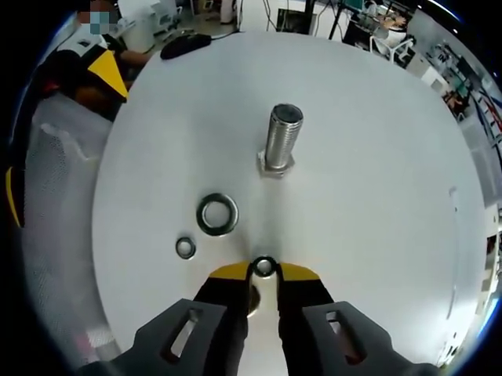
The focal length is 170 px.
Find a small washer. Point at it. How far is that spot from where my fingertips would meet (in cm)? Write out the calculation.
Where the fingertips would meet: at (262, 267), depth ≈ 12.5 cm
Small washer: at (215, 197), depth ≈ 13.5 cm
Ahead = object depth - fingertip depth = 13.5 - 12.5 = 1.0 cm
Right of the fingertips ≈ -3.9 cm
Down from the fingertips ≈ -5.6 cm
Straight-line distance = sqrt(ahead^2 + right^2 + down^2) = sqrt(1.0^2 + (-3.9)^2 + (-5.6)^2) = 6.9 cm
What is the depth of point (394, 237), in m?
0.13
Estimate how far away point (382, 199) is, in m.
0.14
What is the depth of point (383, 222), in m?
0.13
